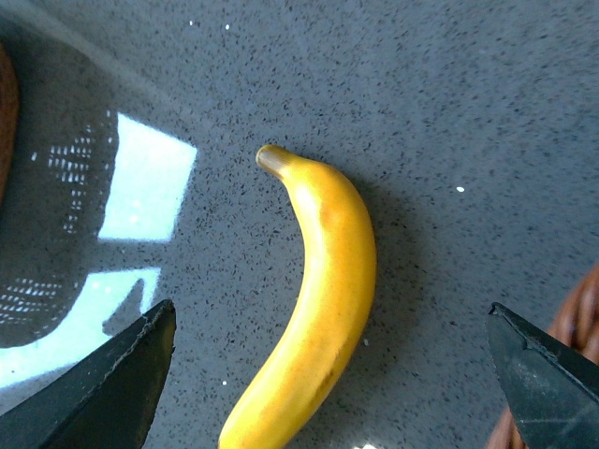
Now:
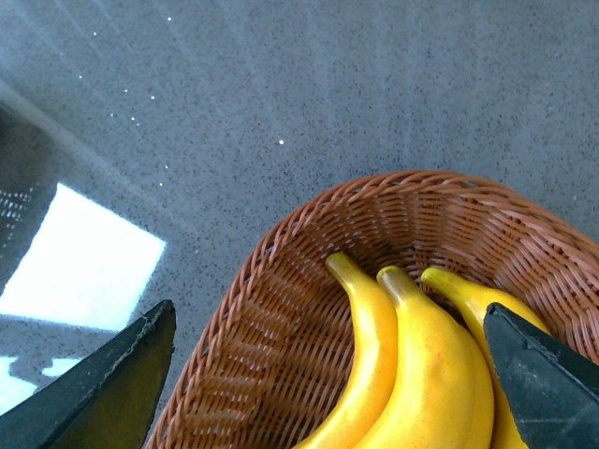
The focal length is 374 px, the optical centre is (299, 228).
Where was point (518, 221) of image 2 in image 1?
out of view
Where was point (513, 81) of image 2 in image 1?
out of view
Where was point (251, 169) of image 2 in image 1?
[456, 111]
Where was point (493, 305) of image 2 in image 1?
on the gripper
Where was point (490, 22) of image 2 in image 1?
out of view
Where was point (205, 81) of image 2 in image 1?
out of view
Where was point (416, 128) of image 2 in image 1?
out of view
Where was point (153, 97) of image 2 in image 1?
out of view
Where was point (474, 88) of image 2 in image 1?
out of view
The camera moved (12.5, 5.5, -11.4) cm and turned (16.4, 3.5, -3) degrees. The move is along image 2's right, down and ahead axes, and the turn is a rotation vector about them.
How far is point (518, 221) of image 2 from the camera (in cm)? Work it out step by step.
In image 1: out of view, so can't triangulate
Depth by eye ~ 22.3 cm
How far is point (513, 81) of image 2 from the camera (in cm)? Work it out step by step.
In image 1: out of view, so can't triangulate
Depth by eye ~ 32.3 cm
